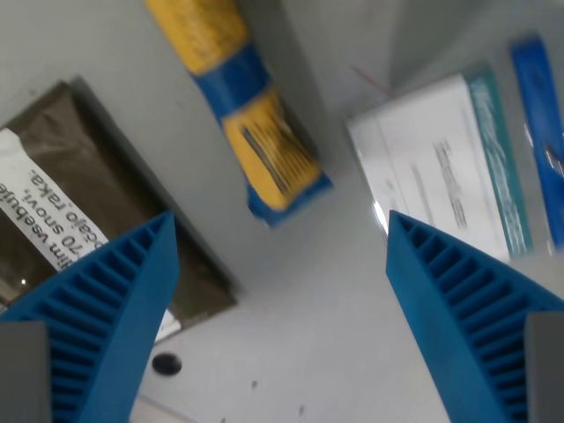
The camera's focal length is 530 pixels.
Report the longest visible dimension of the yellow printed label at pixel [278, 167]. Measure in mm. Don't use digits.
Forty-eight millimetres
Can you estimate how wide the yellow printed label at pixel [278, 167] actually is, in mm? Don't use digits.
Twenty-nine millimetres
